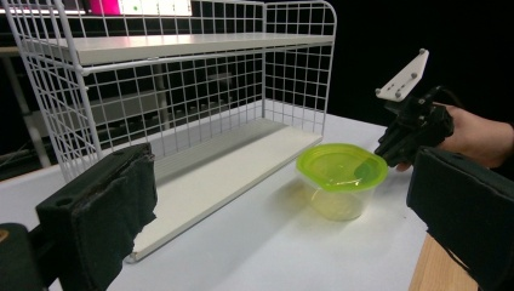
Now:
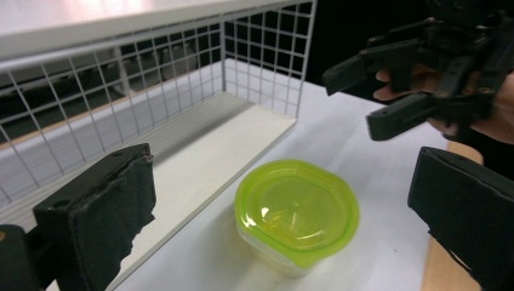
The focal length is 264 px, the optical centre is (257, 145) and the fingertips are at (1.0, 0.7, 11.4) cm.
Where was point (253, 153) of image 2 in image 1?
[286, 156]
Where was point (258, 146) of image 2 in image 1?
[290, 151]
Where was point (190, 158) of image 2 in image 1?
[238, 157]
